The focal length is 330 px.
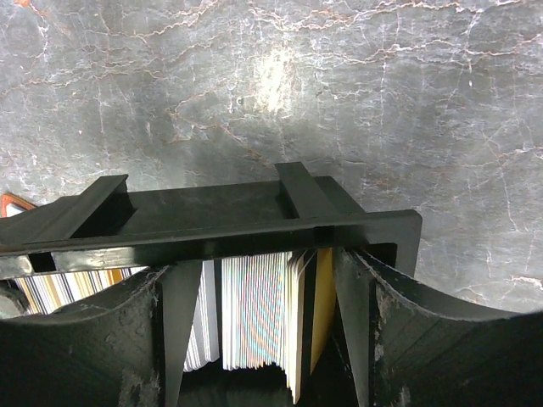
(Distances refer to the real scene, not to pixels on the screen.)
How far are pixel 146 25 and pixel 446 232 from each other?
0.206 meters

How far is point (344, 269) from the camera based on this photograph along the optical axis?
0.127 metres

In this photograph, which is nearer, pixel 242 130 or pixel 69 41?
pixel 242 130

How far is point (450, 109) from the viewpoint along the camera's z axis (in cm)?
15.3

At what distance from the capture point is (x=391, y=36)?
0.150 meters

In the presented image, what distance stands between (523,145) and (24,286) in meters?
0.225

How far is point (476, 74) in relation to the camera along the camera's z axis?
14.4 cm

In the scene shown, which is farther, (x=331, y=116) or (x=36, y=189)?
(x=36, y=189)

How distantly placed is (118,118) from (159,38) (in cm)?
6.4

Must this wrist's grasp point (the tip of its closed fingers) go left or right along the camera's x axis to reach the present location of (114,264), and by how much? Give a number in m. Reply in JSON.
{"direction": "left", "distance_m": 0.049}

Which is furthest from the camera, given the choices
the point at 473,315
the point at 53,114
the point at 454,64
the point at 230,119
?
the point at 53,114

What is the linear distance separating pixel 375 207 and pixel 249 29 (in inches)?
4.58

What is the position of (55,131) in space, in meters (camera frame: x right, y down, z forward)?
(-0.167, -0.057, 0.256)

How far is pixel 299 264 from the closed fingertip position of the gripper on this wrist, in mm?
19

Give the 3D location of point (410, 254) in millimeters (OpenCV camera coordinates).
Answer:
(52, 18, 122)

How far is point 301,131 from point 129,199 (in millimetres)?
100

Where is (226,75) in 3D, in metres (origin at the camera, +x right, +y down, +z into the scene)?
(-0.024, -0.073, 0.187)

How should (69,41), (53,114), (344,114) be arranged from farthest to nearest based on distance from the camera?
(53,114) → (69,41) → (344,114)

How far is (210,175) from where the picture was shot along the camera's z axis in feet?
0.711

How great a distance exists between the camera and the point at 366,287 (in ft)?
0.322

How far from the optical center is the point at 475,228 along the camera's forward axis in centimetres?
16.8

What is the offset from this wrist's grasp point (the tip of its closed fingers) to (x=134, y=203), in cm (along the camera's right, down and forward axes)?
(-6.8, -1.8, 2.3)

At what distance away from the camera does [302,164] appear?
17.6cm

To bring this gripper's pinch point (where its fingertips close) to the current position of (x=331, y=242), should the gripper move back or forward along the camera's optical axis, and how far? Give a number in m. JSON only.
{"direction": "back", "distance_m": 0.034}

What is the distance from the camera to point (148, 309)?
3.36 inches

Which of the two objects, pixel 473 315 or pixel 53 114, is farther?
pixel 53 114

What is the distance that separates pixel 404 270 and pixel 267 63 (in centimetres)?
12.3
